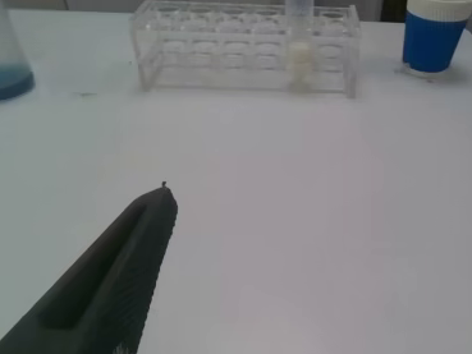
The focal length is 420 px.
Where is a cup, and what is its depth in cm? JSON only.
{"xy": [439, 8], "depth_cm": 44.7}
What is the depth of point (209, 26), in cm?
44.2
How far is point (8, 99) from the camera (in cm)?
44.0
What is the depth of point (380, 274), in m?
0.288
